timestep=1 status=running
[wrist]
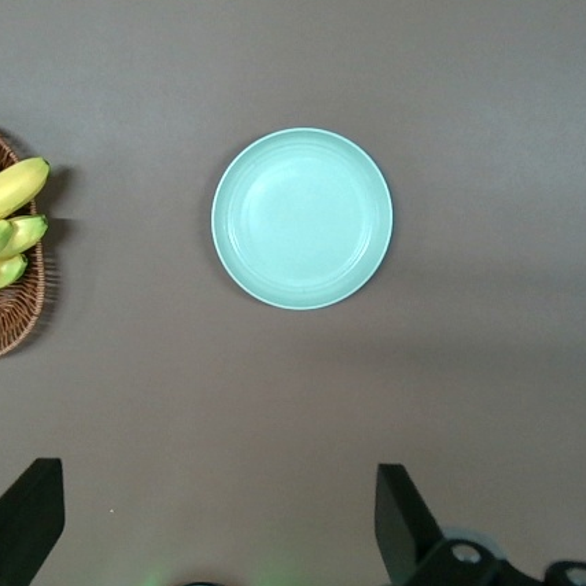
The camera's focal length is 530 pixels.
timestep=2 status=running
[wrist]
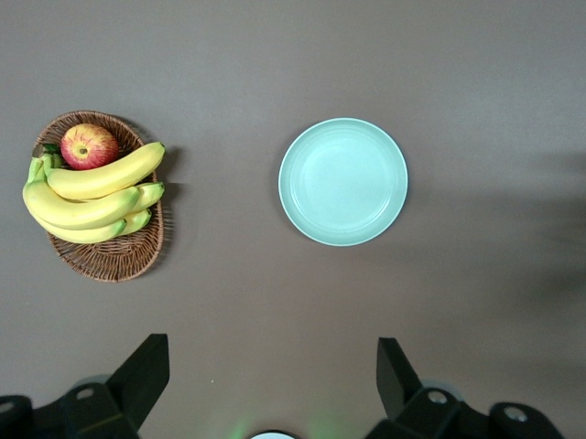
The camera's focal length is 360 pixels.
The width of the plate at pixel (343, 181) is 20 centimetres.
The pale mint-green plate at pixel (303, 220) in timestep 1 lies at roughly 60 centimetres from the camera.
